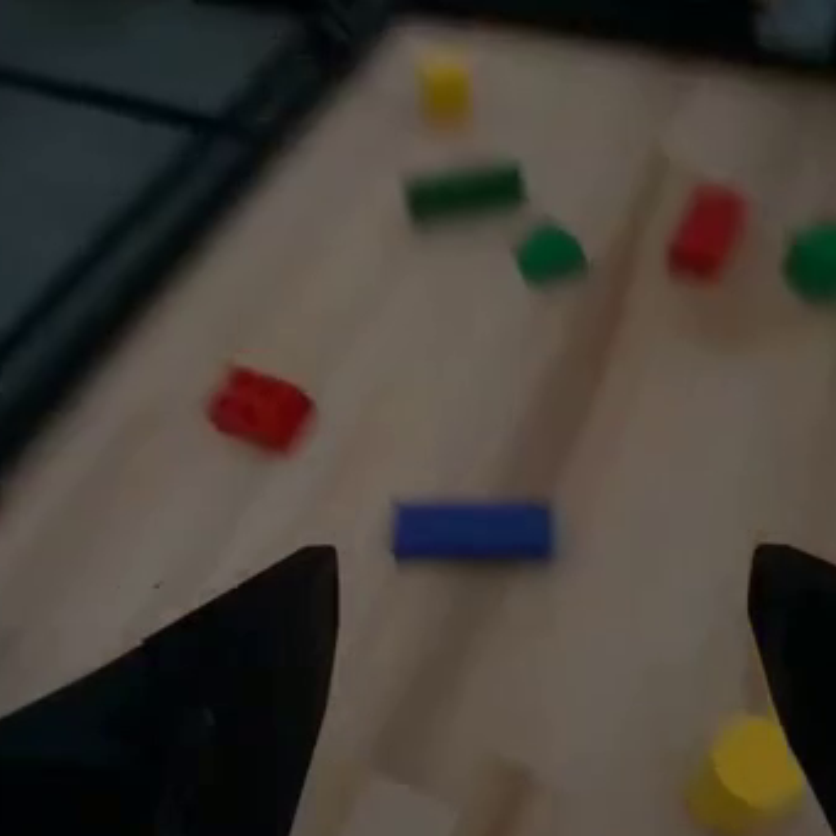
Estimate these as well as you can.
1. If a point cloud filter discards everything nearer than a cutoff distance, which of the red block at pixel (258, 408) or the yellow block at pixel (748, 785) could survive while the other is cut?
the red block
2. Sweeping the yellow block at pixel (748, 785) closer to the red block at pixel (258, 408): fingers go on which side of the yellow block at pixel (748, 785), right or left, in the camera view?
right
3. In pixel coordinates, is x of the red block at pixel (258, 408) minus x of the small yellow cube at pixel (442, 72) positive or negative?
negative
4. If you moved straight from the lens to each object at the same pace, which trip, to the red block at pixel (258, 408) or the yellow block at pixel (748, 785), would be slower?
the red block
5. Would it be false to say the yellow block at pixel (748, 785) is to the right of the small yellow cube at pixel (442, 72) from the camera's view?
no
